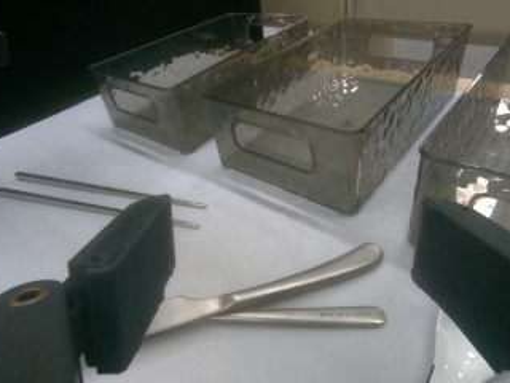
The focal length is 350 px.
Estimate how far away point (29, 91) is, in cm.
55.0
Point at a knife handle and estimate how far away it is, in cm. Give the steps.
Position in the image: (357, 260)
Edge pixels: (226, 308), (382, 251)
Apparent span = sqrt((382 - 226)^2 + (308 - 251)^2) = 166 px
Actual span ≈ 11.3 cm
Depth = focal length * actual span / apparent span = 350 * 11.3 / 166 = 23.8 cm
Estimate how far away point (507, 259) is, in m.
0.064
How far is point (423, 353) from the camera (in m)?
0.188
